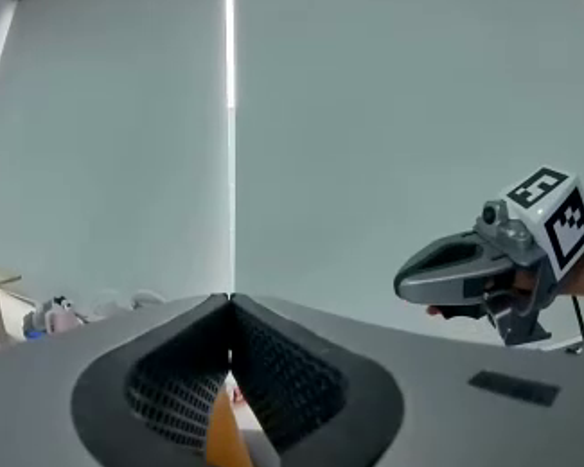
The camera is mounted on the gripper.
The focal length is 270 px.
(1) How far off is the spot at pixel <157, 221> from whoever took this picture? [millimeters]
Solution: The depth is 960 millimeters.
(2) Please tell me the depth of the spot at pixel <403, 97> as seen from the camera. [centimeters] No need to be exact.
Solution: The spot at pixel <403, 97> sits about 82 centimeters away.
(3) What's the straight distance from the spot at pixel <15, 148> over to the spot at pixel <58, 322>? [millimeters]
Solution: Just about 1033 millimeters.
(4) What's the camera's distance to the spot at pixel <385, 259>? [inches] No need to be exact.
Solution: The depth is 36 inches.
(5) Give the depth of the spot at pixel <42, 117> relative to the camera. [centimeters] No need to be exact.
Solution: The camera is 93 centimeters from the spot at pixel <42, 117>.
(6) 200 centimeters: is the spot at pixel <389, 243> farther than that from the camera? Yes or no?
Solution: no
